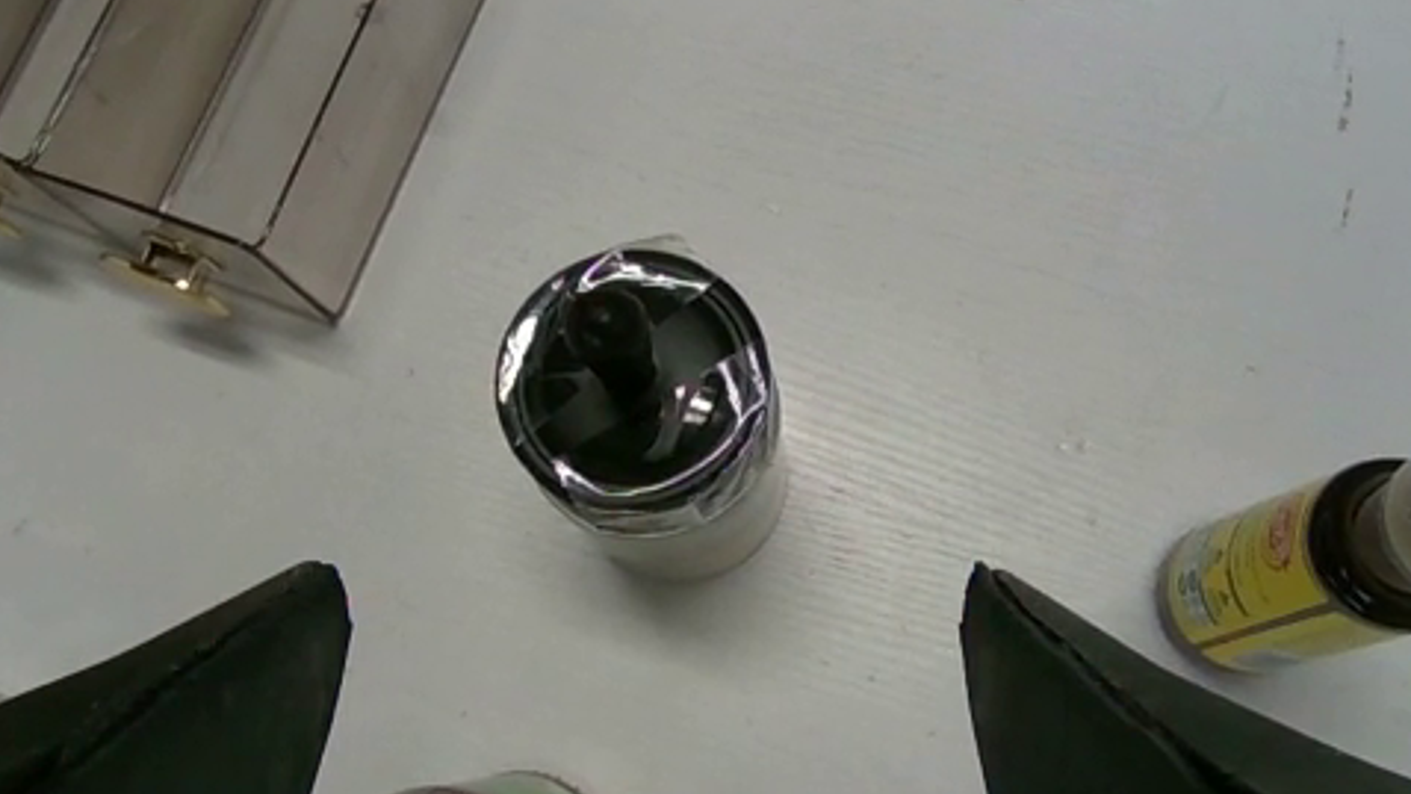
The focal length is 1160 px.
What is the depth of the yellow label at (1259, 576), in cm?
27.1
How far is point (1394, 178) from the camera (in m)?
0.361
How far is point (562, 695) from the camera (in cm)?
35.0
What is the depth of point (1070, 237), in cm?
36.7
